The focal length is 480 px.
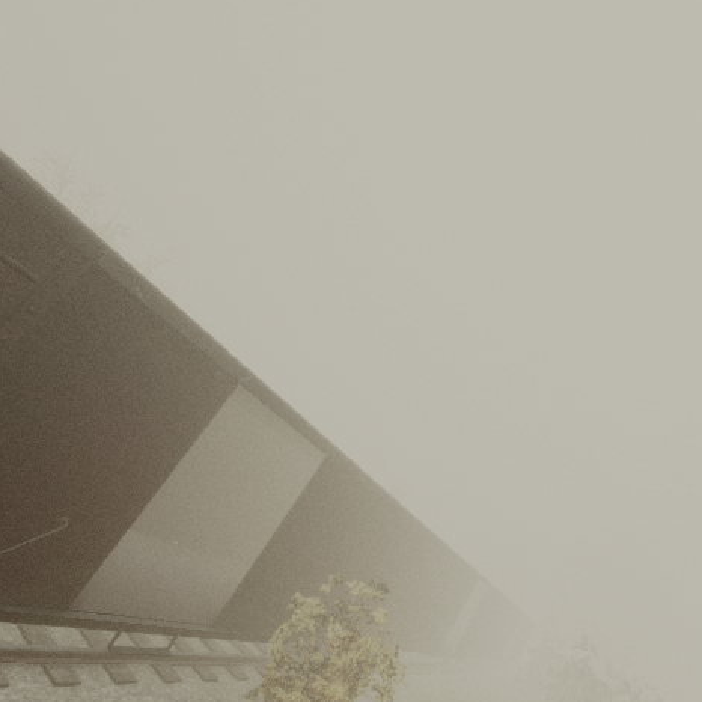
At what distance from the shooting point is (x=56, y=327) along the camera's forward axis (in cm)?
479

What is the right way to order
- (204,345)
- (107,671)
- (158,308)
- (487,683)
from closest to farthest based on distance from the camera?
(158,308), (204,345), (107,671), (487,683)

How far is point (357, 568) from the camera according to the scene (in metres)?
11.1

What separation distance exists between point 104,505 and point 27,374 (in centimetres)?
187

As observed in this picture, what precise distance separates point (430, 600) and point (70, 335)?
49.7ft

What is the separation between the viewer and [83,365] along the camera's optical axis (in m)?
5.07

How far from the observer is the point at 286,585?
9.04 meters

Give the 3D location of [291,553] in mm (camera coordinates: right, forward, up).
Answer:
(-1096, 8818, -3821)

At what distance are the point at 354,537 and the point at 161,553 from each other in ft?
13.1

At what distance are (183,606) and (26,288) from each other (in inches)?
232

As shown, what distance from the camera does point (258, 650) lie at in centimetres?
1164

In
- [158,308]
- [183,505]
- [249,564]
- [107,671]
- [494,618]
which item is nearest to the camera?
[158,308]

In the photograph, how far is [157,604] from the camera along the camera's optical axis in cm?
740

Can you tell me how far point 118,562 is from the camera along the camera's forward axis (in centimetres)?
806

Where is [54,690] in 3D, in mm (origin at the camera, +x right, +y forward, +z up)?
(-3916, 6336, -4539)

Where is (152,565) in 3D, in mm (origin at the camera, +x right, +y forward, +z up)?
(-3639, 8882, -4010)

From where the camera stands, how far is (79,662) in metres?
7.07

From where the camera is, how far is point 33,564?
5.29m

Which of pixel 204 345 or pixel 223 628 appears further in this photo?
pixel 223 628

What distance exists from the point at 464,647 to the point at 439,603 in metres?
7.99

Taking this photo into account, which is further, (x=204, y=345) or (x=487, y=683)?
(x=487, y=683)

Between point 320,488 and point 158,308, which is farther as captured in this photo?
point 320,488
